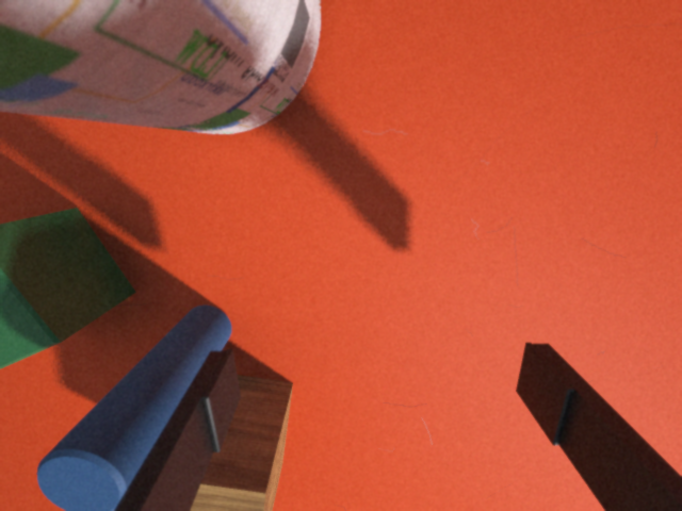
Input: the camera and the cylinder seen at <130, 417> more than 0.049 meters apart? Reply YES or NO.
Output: YES.
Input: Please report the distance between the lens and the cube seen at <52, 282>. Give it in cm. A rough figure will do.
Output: 11 centimeters.
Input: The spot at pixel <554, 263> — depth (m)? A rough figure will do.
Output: 0.14 meters.
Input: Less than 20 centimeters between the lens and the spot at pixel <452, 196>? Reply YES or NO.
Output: YES.
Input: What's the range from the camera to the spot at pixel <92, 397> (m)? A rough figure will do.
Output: 0.16 meters.
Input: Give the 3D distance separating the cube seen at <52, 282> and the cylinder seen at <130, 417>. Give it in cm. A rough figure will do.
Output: 6 centimeters.
